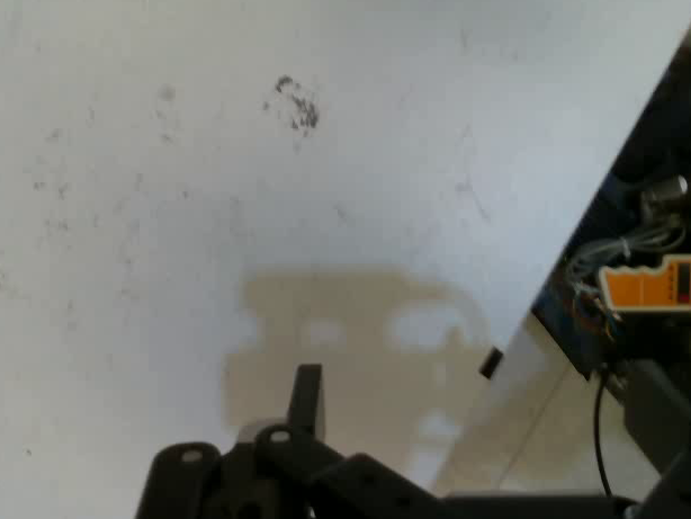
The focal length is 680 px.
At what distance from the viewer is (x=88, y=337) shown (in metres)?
0.422

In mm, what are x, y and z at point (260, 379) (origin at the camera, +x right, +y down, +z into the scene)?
(-51, 73, 412)

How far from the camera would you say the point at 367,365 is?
404 millimetres

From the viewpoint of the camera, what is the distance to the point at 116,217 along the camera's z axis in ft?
1.371

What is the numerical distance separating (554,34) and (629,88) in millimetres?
52

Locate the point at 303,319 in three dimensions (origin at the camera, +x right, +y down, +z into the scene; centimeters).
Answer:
(-2.5, 3.6, 40.8)

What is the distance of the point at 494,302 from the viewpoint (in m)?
0.395

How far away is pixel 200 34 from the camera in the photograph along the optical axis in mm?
410

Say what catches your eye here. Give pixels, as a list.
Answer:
- orange label [651,285]

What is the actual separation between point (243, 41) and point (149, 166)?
94mm

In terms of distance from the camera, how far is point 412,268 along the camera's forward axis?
40.0 cm

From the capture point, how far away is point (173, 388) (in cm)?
41.7

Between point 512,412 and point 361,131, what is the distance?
0.774 meters

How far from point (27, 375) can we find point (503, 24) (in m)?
0.356

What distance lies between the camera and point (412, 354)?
1.316 ft
